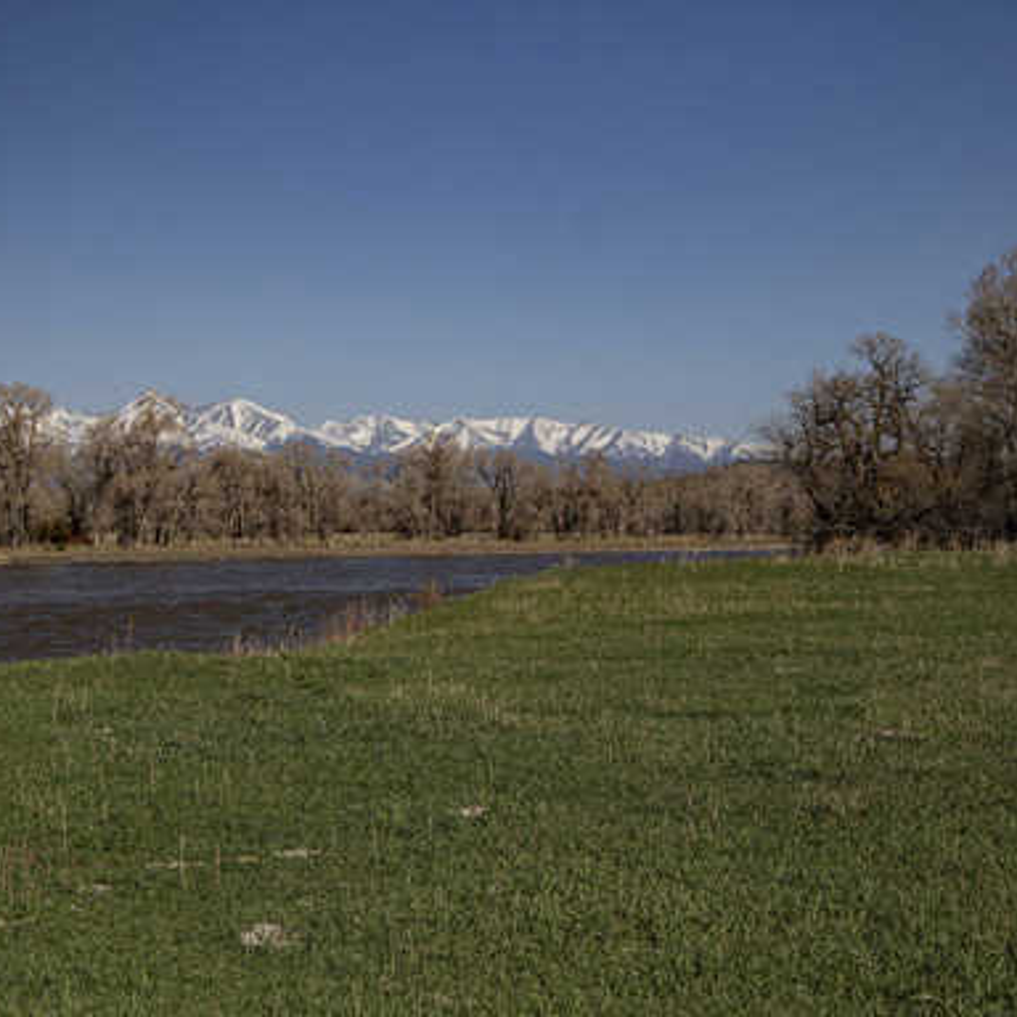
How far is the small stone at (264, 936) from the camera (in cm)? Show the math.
Edges: (238, 936), (296, 936)
Physical size ~ 38.0 cm
Size in the image = 296 - 238 = 58 px
Focal length ~ 990 px
Distance = focal length * physical size / size in the image = 990 * 38.0 / 58 = 648.6 cm
